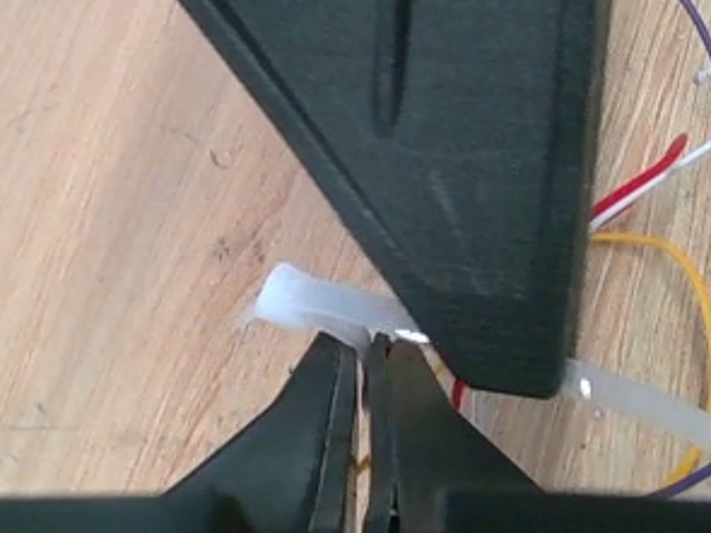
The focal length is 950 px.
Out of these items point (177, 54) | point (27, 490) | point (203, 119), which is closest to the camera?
point (27, 490)

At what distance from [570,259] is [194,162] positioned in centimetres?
29.0

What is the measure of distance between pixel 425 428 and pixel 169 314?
0.818 feet

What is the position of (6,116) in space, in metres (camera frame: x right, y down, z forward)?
(-0.188, -0.081, 0.507)

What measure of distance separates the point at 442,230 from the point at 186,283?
0.834 ft

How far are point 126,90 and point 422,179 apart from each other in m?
0.363

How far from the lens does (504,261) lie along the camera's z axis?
0.094 metres

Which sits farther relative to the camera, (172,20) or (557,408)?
(172,20)

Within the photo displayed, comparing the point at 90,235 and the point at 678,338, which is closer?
the point at 678,338

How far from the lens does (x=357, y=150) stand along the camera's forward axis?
0.312ft

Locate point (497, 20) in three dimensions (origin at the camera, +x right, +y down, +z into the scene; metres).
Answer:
(0.014, -0.023, 0.089)

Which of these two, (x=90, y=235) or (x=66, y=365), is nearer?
(x=66, y=365)

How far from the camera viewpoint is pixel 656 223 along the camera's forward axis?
0.737 feet

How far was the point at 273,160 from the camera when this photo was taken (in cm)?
33.6

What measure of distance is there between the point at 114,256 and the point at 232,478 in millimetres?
306

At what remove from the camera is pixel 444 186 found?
0.094 metres

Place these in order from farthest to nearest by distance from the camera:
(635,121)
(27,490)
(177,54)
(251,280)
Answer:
(177,54) > (27,490) > (251,280) > (635,121)

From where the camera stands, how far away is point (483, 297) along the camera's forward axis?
0.314 feet

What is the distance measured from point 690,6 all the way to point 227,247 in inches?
6.72

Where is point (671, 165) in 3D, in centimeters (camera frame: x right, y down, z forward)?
(7.7, -2.5, 22.8)

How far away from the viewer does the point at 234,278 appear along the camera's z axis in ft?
1.058

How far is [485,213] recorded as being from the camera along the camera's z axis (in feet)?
0.306

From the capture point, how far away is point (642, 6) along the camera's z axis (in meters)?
0.254
